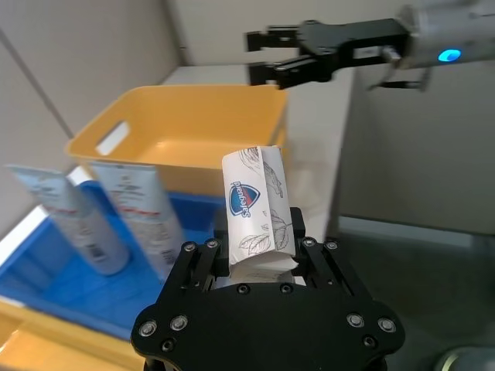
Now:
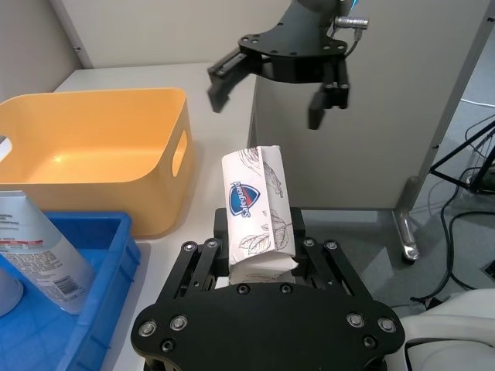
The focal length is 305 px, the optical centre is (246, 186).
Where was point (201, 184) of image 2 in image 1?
[291, 181]
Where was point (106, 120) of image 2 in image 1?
[210, 112]
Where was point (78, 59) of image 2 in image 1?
[182, 57]
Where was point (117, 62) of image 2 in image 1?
[216, 61]
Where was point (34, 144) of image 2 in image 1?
[146, 130]
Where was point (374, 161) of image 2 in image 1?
[476, 178]
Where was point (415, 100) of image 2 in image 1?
out of view
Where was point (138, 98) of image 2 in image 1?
[242, 93]
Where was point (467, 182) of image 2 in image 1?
out of view
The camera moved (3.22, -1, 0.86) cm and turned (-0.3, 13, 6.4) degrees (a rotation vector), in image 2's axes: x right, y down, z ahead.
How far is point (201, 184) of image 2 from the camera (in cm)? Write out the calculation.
Same point in image 1: (291, 181)
Lens distortion: small
With the camera's turn undone = (291, 181) rotated by (0.3, -13, -6.4) degrees = (221, 178)
Parallax in x = 221 - 201 = 20 px
Pixels from centre = 221 - 246 = -25 px
Depth = (focal length · move right - pixels from centre · move ahead) / parallax = (305 · 3.22 - (-25) · 0.86) / 20 = (982.1 - (-21.5)) / 20 = 1003.6 / 20 = 50.2 cm
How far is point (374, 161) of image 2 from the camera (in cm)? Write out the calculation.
Same point in image 1: (476, 178)
Lens distortion: small
With the camera's turn undone = (476, 178) rotated by (0.3, -13, -6.4) degrees = (380, 159)
Parallax in x = 380 - 374 = 6 px, too small to triangulate
Depth by eye ≈ 116.0 cm
